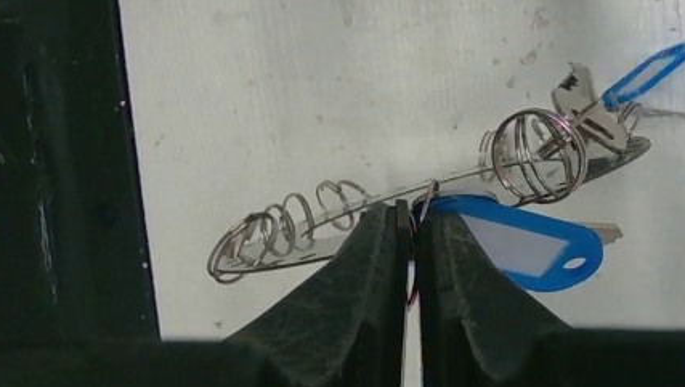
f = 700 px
what depth is point (371, 142) at Around 32.9 cm.
Is the distance from the camera to point (435, 79) greater than the distance to point (77, 323)? No.
What is the distance between the camera and point (162, 0)? Around 36.0 cm.
Point (162, 0) to point (32, 283), how far? Around 18.2 cm.
